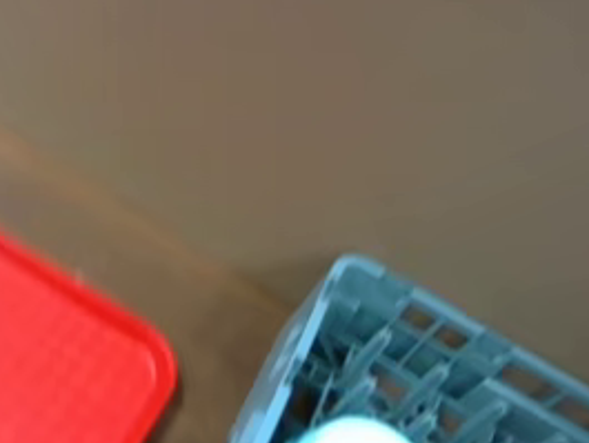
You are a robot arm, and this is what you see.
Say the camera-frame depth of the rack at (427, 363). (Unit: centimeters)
67.1 cm
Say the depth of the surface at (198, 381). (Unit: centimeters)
61.0 cm
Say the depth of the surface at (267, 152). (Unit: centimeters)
62.1 cm
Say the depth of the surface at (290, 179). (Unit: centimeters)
62.8 cm
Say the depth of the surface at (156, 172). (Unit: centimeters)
67.3 cm
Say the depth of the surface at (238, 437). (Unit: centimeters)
54.1 cm
